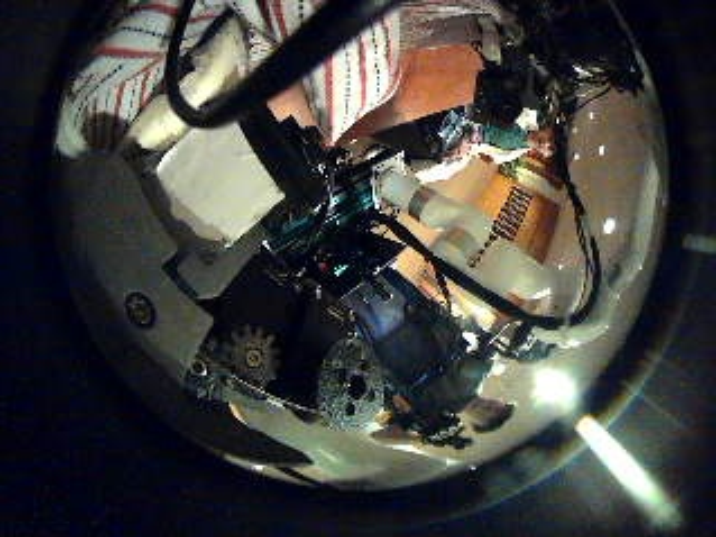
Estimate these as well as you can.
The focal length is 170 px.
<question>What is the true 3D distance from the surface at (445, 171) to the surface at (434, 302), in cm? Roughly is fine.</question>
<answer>About 67 centimetres apart.</answer>
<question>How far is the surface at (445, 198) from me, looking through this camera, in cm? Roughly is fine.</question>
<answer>Maybe 36 centimetres.</answer>
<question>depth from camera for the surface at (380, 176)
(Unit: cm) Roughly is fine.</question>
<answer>43 centimetres or so.</answer>
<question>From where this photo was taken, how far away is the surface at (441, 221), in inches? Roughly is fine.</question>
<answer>The surface at (441, 221) sits about 14 inches away.</answer>
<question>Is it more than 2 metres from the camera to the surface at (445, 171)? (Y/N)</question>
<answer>N</answer>
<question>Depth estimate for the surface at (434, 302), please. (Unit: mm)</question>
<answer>About 817 millimetres from the camera.</answer>
